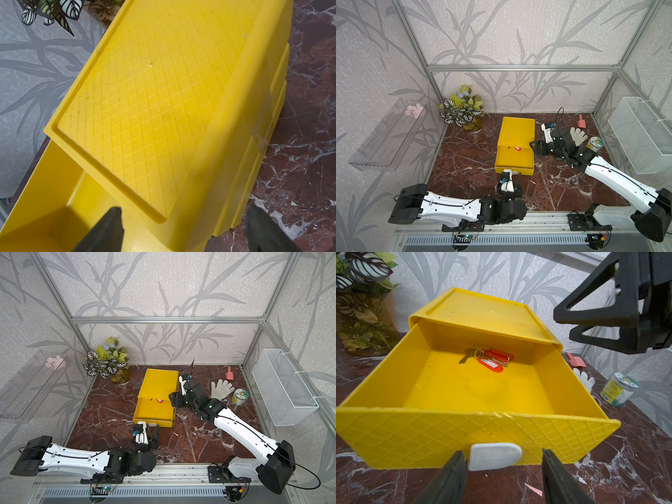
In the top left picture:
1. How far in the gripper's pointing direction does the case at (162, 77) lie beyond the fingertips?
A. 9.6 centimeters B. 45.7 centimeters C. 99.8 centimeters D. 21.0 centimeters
A
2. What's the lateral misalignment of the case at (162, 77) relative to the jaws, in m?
left by 0.020 meters
